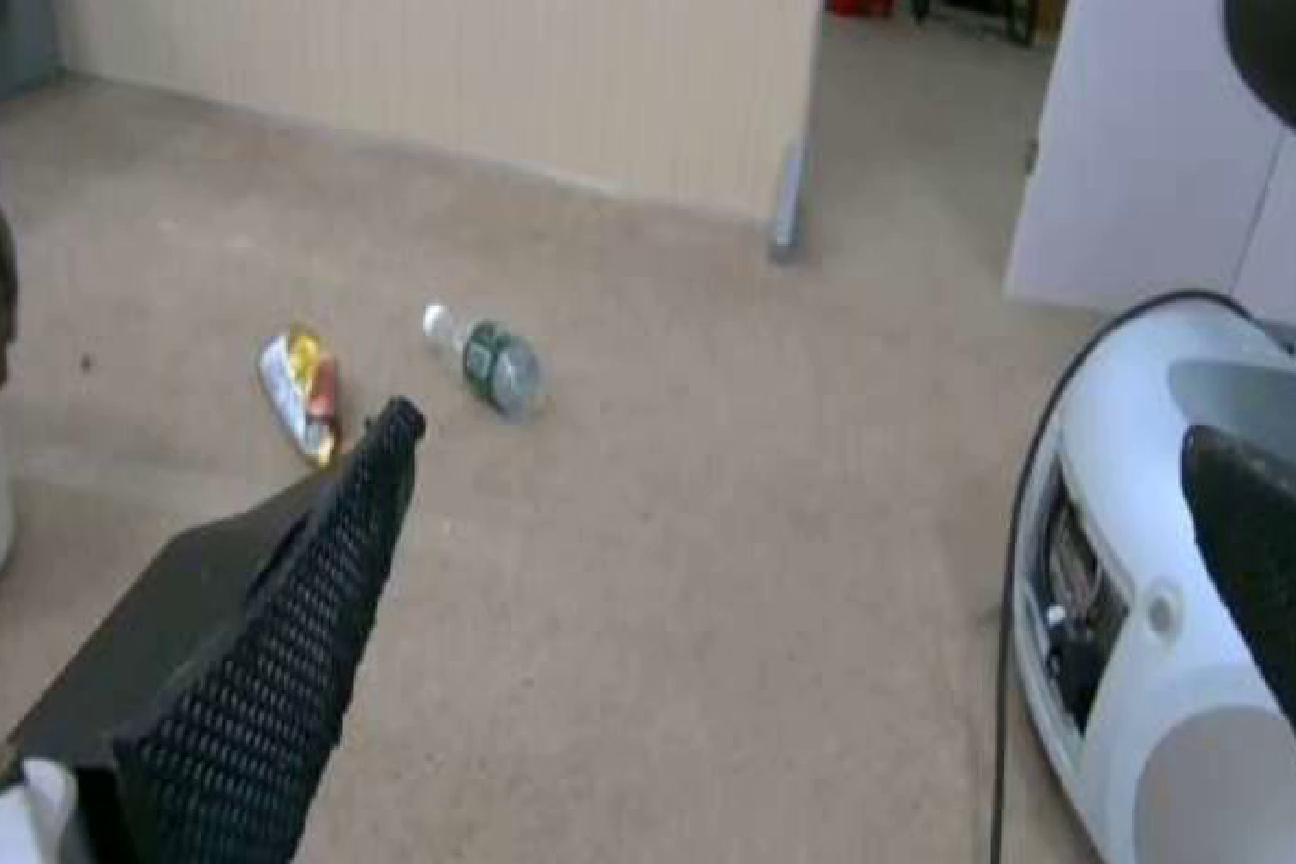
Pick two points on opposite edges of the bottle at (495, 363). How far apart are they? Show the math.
Real size ≈ 16.9 cm
Edges: (424, 310), (540, 397)
Apparent size = √((540 − 424)² + (397 − 310)²) = 145 px
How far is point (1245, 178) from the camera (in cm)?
145.2
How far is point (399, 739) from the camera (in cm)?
64.9
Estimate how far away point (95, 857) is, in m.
0.069
